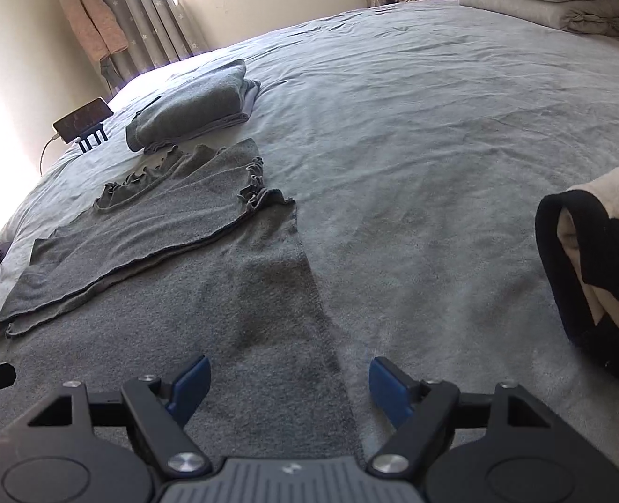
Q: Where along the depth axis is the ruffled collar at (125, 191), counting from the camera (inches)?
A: 16 in
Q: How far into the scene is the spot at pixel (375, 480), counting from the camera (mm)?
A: 51 mm
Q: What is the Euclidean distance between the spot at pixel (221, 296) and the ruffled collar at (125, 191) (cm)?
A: 27 cm
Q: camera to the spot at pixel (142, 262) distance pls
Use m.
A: 0.28 m
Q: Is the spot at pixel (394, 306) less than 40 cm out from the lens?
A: yes
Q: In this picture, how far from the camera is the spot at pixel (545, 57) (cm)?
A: 45 cm
